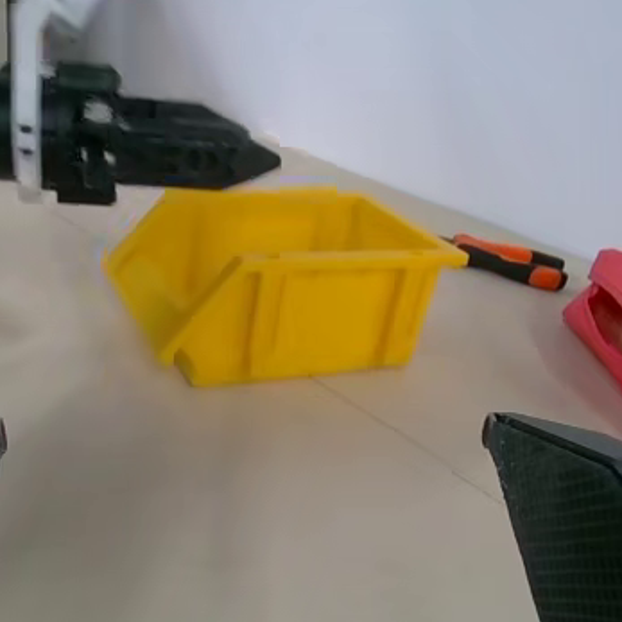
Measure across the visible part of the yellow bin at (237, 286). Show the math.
Actual size: about 20.3 cm
Edges: (119, 288), (434, 284)
Size in the image = sqrt((434 - 119)^2 + (288 - 284)^2) = 315 px
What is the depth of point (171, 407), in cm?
39.7
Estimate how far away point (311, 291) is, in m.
0.409
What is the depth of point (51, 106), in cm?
30.7
